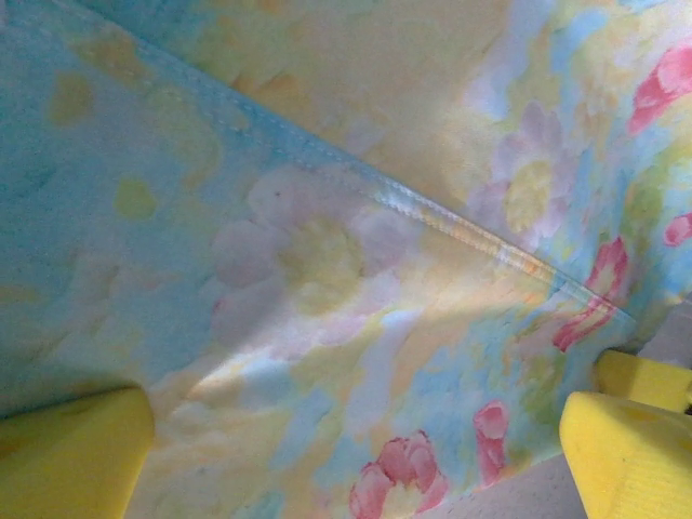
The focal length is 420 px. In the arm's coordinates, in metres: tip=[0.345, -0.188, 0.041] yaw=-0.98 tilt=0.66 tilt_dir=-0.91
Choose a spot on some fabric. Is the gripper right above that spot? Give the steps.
Fabric: pixel (359, 321)
Going straight down, the gripper lands at: (298, 361)
Offset right in the image ≈ 0.018 m
Offset up in the image ≈ 0.006 m
Image right, in the arm's axes = (cos(yaw), sin(yaw)) = (cos(-0.98), sin(-0.98)) = (0.557, -0.830)
Image up, in the arm's axes = (-sin(yaw), cos(yaw)) = (0.830, 0.557)
Move = offset right × image right + offset up × image up = 0.018 × (0.557, -0.830) + 0.006 × (0.830, 0.557) = (0.015, -0.012) m
Goal = tip + move = (0.345, -0.188) + (0.015, -0.012) = (0.360, -0.200) m
Length of the move = √(0.015² + (-0.012)²) = 0.019 m
Lined up (within 0.02 m)? 0.019 < 0.02, so yes
